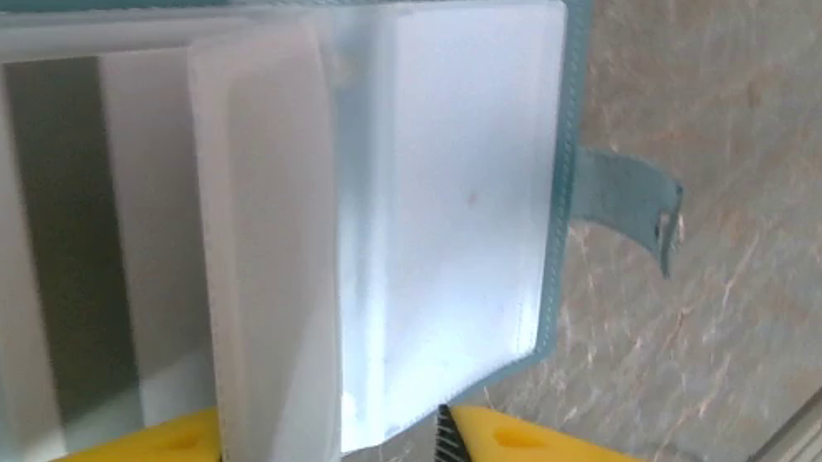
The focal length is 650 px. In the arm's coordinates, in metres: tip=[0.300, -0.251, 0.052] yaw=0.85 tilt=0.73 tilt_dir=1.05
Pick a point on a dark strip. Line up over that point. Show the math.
Dark strip: at (52, 95)
Spot straight below the gripper: (279, 387)
Gap right in the picture: about -0.022 m
Gap up in the picture: about 0.048 m
Picture right, in the arm's axes = (cos(yaw), sin(yaw)) = (cos(0.85), sin(0.85)) = (0.660, 0.751)
Picture up, in the arm's axes = (-sin(yaw), cos(yaw)) = (-0.751, 0.660)
Move = gap right * picture right + gap up * picture up = -0.022 * (0.660, 0.751) + 0.048 * (-0.751, 0.660) = (-0.051, 0.015) m
New position = tip + move = (0.300, -0.251) + (-0.051, 0.015) = (0.249, -0.236) m
Distance to move = sqrt((-0.051)^2 + 0.015^2) = 0.053 m
Already lined up (within 0.02 m)? 0.053 >= 0.02, so no
